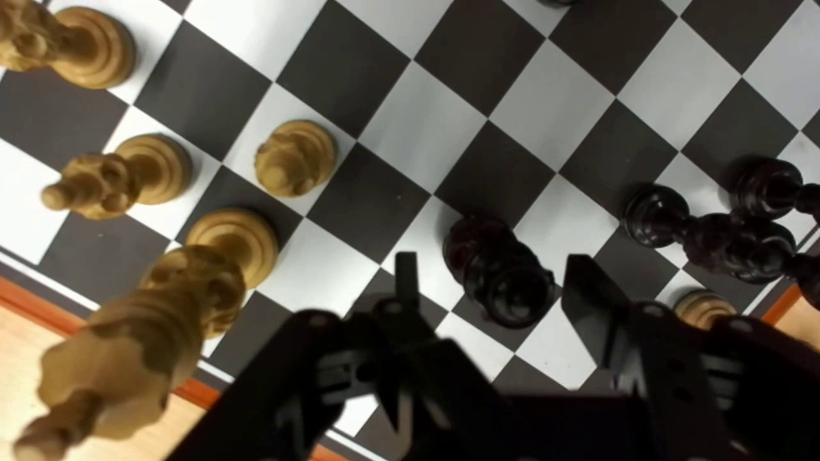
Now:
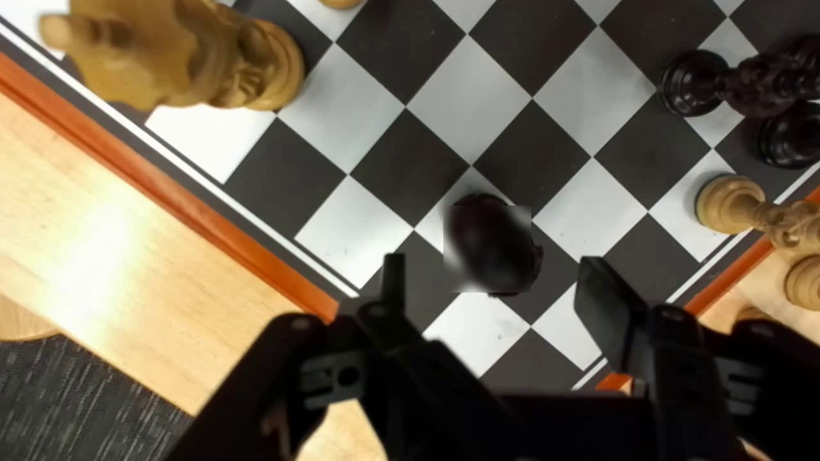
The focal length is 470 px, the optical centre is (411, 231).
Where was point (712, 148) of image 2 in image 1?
[680, 269]
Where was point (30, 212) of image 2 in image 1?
[17, 390]
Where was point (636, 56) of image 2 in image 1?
[596, 195]
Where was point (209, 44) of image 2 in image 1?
[178, 351]
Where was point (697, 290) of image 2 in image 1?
hidden
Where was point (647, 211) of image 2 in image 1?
hidden
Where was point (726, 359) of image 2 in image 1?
on the gripper
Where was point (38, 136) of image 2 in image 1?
[19, 320]
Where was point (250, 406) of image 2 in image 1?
on the gripper
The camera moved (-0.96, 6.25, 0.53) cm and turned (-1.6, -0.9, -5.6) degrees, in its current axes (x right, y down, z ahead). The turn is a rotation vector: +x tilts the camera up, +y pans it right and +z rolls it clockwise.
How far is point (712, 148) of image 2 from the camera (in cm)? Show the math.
Same point in image 1: (680, 269)
Lens distortion: small
With the camera's turn undone = (680, 269) rotated by (1.6, 0.9, 5.6) degrees = (685, 283)
Shift in y = 283 - 148 = 135 px
Pixels from centre = 283 - 231 = 52 px
Depth = (focal length * move down - pixels from centre * move ahead) / shift = (470 * 6.25 - 52 * 0.53) / 135 = (2937.5 - 27.56) / 135 = 2909.94 / 135 = 21.6 cm
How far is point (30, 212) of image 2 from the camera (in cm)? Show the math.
Same point in image 1: (17, 390)
Lens distortion: small
With the camera's turn undone = (17, 390) rotated by (1.6, 0.9, 5.6) degrees = (20, 336)
Shift in y = 336 - 212 = 124 px
Pixels from centre = 336 - 231 = 105 px
Depth = (focal length * move down - pixels from centre * move ahead) / shift = (470 * 6.25 - 105 * 0.53) / 124 = (2937.5 - 55.65) / 124 = 2881.85 / 124 = 23.2 cm
